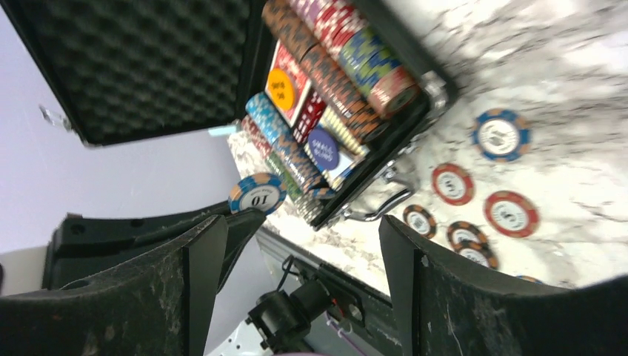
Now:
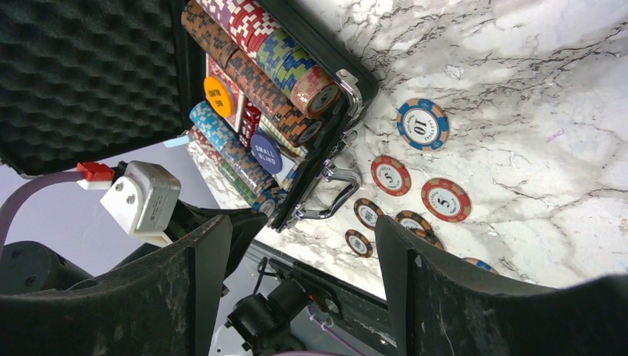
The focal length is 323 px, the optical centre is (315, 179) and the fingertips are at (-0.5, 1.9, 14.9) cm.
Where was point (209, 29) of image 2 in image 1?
[291, 22]
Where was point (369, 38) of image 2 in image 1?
[458, 46]
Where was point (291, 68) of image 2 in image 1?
[376, 66]
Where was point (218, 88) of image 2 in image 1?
[283, 81]
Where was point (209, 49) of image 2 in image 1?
[287, 41]
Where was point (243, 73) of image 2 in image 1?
[318, 68]
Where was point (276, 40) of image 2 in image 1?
[364, 37]
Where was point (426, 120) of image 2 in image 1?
[505, 131]
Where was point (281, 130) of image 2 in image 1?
[350, 126]
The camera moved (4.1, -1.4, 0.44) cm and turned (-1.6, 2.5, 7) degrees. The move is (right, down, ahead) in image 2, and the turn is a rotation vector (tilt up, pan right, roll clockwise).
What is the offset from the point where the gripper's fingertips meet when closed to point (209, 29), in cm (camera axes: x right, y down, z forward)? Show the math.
In image 1: (291, 22)
Lens distortion: small
Without the rotation = (291, 22) rotated by (1.6, -2.5, -7) degrees = (256, 15)
Disparity in x = 256 − 209 = 47 px
Pixels from centre = 256 − 315 = -59 px
Depth = (focal length × move right − pixels from centre × move ahead) ÷ disparity = (323 × 4.1 − (-59) × 0.44) ÷ 47 = (1324.3 − (-25.96)) ÷ 47 = 1350.26 ÷ 47 = 28.7 cm
Right of the camera ≈ -9.5 cm
Down from the camera ≈ -13.5 cm
From the fingertips = (right, down, depth) − fingertips = (-9.5, -13.5, 28.7) − (-0.5, 1.9, 14.9) = (-9.0, -15.4, 13.8) cm
Between the fingers? no
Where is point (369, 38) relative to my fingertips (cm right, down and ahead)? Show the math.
In image 1: (458, 46)
Lens distortion: small
Without the rotation = (458, 46) rotated by (1.6, -2.5, -7) degrees = (426, 22)
Disparity in x = 426 − 369 = 57 px
Pixels from centre = 426 − 315 = 111 px
Depth = (focal length × move right − pixels from centre × move ahead) ÷ disparity = (323 × 4.1 − 111 × 0.44) ÷ 57 = (1324.3 − 48.84) ÷ 57 = 1275.46 ÷ 57 = 22.4 cm
Right of the camera = (x − centre x) × depth ÷ focal length = (369 − 315) × 22.4 ÷ 323 = 3.7 cm
Down from the camera = (y − centre y) × depth ÷ focal length = (38 − 179) × 22.4 ÷ 323 = -9.8 cm
From the fingertips = (right, down, depth) − fingertips = (3.7, -9.8, 22.4) − (-0.5, 1.9, 14.9) = (4.2, -11.7, 7.5) cm
Between the fingers? no
